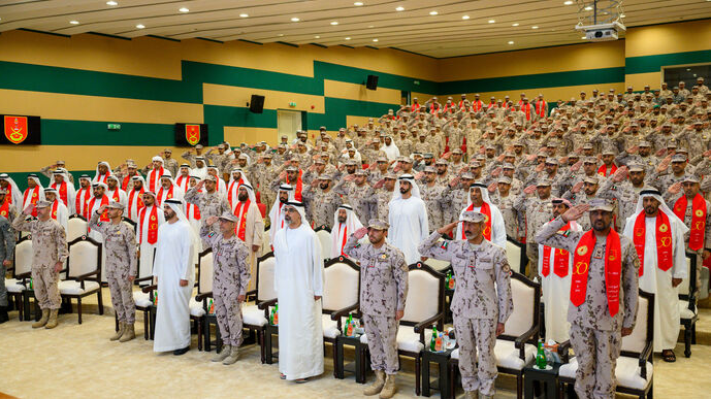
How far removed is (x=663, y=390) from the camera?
16.1 ft

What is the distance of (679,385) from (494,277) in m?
1.92

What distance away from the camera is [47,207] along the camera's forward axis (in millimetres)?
7555

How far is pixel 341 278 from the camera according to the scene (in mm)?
6097

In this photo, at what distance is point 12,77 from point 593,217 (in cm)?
1325

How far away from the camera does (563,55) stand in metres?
24.1

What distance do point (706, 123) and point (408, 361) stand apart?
31.1 feet

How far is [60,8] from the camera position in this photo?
11.2 m

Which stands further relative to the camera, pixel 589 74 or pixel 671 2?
pixel 589 74

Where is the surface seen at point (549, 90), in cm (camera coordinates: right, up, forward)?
(776, 438, 2449)

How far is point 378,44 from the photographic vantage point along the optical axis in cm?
2141

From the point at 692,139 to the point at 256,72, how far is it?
12.3 meters

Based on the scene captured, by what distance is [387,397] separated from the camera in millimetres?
5112

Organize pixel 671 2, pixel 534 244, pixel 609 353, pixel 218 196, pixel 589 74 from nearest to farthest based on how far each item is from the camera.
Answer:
pixel 609 353 → pixel 534 244 → pixel 218 196 → pixel 671 2 → pixel 589 74

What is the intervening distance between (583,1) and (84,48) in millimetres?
11742

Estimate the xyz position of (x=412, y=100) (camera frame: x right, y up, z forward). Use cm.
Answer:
(235, 410, 2535)

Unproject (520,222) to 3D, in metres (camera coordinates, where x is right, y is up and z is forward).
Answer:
(2.17, -0.30, 8.03)

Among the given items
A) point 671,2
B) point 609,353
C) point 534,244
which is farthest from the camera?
point 671,2

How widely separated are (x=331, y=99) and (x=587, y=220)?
15.8 m

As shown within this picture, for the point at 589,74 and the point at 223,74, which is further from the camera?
the point at 589,74

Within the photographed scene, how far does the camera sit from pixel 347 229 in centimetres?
700

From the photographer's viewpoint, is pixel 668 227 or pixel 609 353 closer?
pixel 609 353

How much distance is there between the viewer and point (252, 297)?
7908 mm
